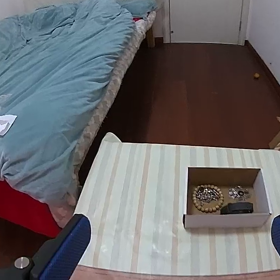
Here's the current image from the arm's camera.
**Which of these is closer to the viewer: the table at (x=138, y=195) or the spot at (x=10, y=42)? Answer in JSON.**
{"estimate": "table at (x=138, y=195)"}

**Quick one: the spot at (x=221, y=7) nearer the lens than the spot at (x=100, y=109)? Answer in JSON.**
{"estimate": false}

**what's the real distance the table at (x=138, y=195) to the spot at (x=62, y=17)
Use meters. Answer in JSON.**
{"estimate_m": 1.7}

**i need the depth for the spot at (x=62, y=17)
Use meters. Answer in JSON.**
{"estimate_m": 1.6}

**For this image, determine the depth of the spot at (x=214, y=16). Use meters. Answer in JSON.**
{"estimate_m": 2.1}

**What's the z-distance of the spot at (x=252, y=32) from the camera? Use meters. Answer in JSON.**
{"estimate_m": 1.9}

